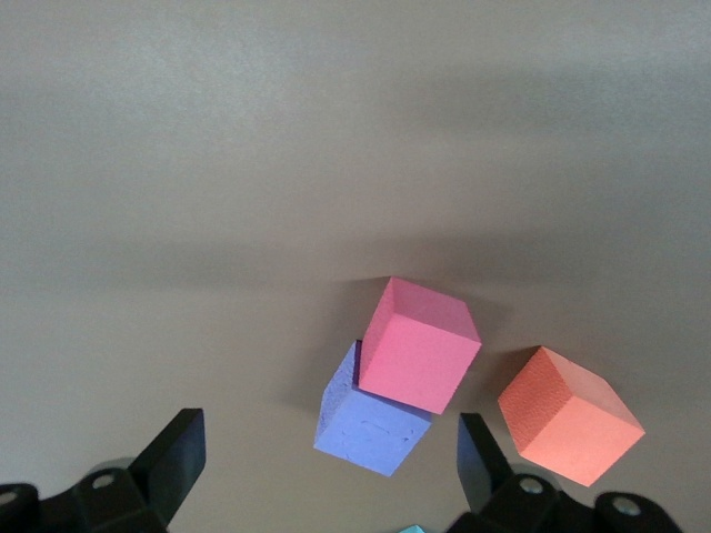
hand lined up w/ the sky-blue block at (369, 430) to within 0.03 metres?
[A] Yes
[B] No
B

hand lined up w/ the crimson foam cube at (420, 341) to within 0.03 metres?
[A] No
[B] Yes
A

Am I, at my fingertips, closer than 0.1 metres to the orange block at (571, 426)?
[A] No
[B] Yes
A

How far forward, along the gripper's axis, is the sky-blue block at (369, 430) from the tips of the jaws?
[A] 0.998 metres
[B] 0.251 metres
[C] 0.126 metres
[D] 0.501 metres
C

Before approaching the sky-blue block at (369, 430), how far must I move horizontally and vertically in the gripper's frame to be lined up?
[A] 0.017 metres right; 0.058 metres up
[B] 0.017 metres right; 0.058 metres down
B

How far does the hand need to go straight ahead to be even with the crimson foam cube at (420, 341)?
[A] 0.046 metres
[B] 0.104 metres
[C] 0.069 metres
B

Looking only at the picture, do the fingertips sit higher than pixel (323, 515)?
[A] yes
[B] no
A

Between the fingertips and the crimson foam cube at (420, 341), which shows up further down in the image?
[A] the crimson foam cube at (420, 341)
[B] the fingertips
B

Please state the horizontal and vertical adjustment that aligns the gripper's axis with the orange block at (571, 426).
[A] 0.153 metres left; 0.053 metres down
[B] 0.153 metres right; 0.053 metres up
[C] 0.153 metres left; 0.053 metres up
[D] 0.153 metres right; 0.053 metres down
D

